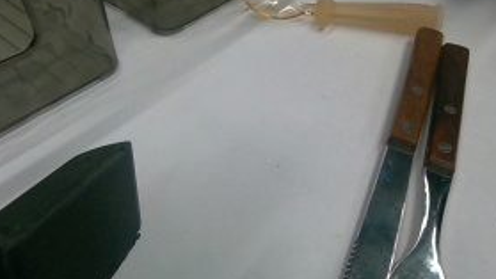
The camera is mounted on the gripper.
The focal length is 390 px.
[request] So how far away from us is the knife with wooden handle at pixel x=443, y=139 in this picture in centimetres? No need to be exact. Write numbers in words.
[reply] eighteen centimetres
